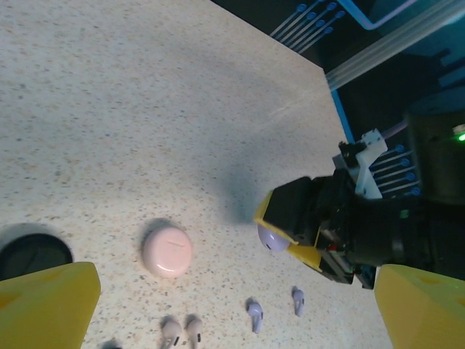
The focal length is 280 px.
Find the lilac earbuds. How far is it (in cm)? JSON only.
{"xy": [254, 314], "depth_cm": 32.5}
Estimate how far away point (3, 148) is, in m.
0.22
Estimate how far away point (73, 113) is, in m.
0.27
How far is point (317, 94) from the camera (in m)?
0.69
